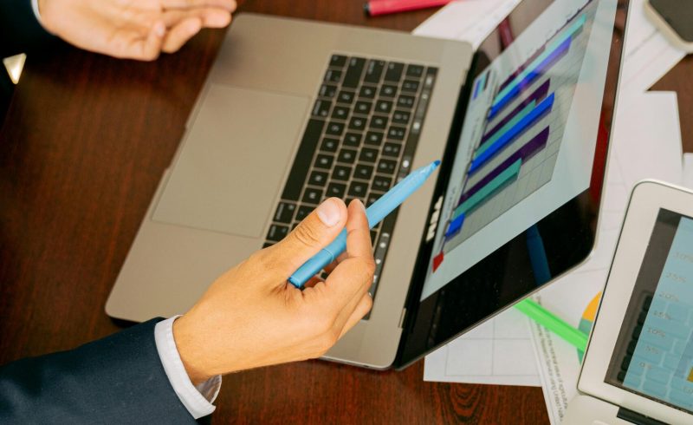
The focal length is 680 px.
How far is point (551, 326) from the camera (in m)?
0.684
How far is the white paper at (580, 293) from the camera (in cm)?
76.2
